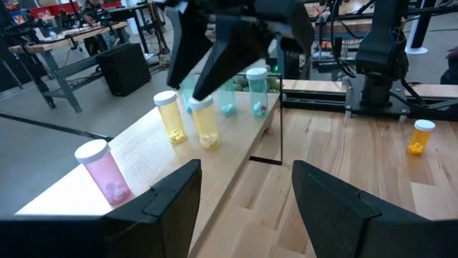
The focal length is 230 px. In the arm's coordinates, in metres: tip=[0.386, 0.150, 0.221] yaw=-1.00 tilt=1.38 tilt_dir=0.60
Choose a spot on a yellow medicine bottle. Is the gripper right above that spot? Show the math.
Yellow medicine bottle: pixel (166, 103)
Where the gripper would land: below the image
Offset right in the image ≈ -0.090 m
Offset up in the image ≈ 0.165 m
Image right, in the arm's axes = (cos(yaw), sin(yaw)) = (cos(-1.00), sin(-1.00)) = (0.540, -0.841)
Image up, in the arm's axes = (-sin(yaw), cos(yaw)) = (0.841, 0.540)
Move = offset right · image right + offset up · image up = -0.090 · (0.540, -0.841) + 0.165 · (0.841, 0.540) = (0.090, 0.165) m
New position = tip + move = (0.386, 0.150) + (0.090, 0.165) = (0.476, 0.315) m
Length of the move = √(0.090² + 0.165²) = 0.188 m
Lined up (within 0.02 m)? 0.188 ≥ 0.02, so no
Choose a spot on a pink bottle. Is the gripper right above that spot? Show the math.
Pink bottle: pixel (93, 154)
Where the gripper would land: below the image
Offset right in the image ≈ -0.129 m
Offset up in the image ≈ 0.070 m
Image right, in the arm's axes = (cos(yaw), sin(yaw)) = (cos(-1.00), sin(-1.00)) = (0.540, -0.841)
Image up, in the arm's axes = (-sin(yaw), cos(yaw)) = (0.841, 0.540)
Move = offset right · image right + offset up · image up = -0.129 · (0.540, -0.841) + 0.070 · (0.841, 0.540) = (-0.011, 0.146) m
New position = tip + move = (0.386, 0.150) + (-0.011, 0.146) = (0.375, 0.296) m
Length of the move = √((-0.011)² + 0.146²) = 0.146 m
Lined up (within 0.02 m)? 0.146 ≥ 0.02, so no
